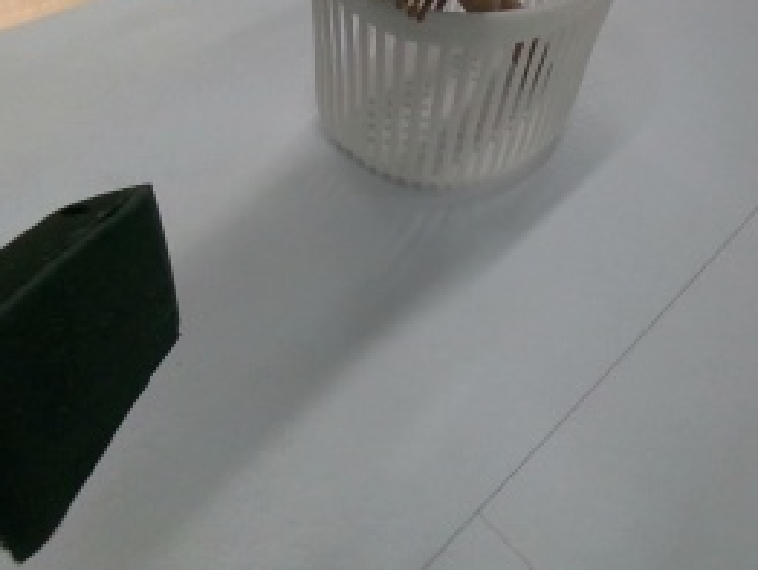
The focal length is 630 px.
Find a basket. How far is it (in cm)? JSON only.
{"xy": [446, 91], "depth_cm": 22.4}
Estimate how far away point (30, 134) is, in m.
0.257
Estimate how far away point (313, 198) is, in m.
0.261
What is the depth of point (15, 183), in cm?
24.3
